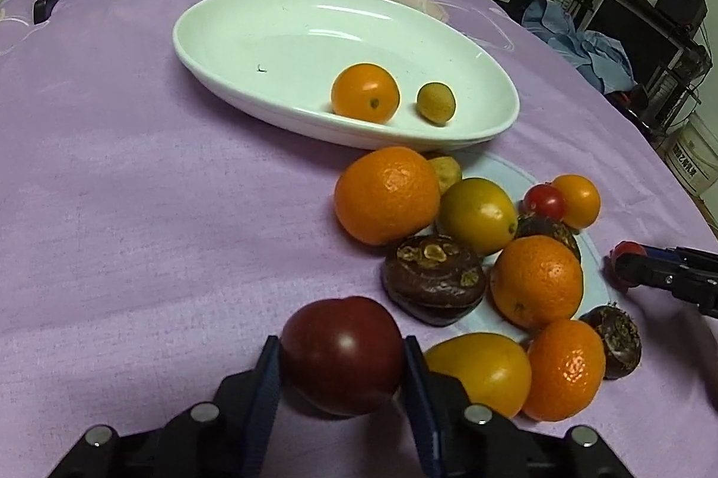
If the photo were a map with north at the top, would the yellow-green fruit @ <437, 102> be south of the dark red round fruit @ <343, 356>? no
If the white oval dish @ <245, 48> is the target, which direction of camera turn would worsen the aim, right or left? right
